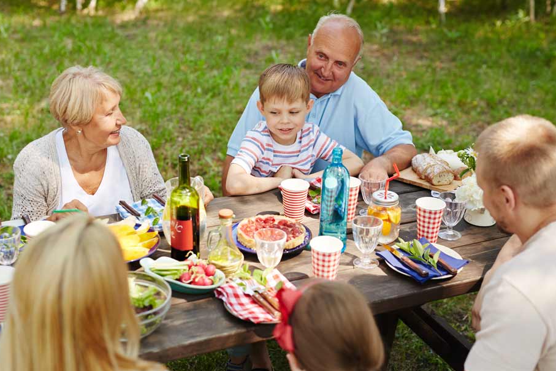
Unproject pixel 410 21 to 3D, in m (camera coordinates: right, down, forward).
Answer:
(2.14, -2.65, 9.69)

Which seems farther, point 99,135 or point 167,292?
point 99,135

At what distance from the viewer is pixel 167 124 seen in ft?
20.1

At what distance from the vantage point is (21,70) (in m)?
6.97

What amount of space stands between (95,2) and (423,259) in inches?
323

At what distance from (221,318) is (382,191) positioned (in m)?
1.18

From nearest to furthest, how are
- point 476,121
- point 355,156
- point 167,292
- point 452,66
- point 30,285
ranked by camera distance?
1. point 30,285
2. point 167,292
3. point 355,156
4. point 476,121
5. point 452,66

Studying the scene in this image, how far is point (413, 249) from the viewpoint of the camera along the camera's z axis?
246 cm

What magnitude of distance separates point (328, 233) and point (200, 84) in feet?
15.7

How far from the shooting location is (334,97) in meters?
3.87

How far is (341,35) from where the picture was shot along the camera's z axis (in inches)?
144

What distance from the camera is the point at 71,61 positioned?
23.9 ft

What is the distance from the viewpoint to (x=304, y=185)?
2816mm

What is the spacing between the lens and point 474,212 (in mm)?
2860

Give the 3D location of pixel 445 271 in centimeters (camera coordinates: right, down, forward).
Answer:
(67, 34, 239)

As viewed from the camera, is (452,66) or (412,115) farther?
(452,66)

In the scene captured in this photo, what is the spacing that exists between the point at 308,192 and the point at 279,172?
0.36 m

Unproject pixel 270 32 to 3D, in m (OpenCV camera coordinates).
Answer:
(-0.12, -2.25, 8.83)

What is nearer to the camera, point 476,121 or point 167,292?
point 167,292

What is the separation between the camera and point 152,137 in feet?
19.3

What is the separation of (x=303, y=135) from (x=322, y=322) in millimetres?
1949

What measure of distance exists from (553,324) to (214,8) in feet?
28.2

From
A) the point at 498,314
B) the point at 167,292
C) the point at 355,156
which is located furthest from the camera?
the point at 355,156
